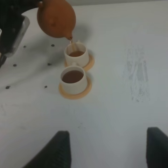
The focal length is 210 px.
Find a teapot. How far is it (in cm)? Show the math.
Position in the image: (57, 18)
Edge pixels: (37, 19), (75, 19)
Size in pixels = 75 - 37 = 38 px
Real size ≈ 7.3 cm
Depth = focal length * real size / size in pixels = 210 * 7.3 / 38 = 40.3 cm
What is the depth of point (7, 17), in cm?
33.0
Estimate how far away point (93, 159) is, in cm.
36.1
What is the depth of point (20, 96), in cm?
46.7
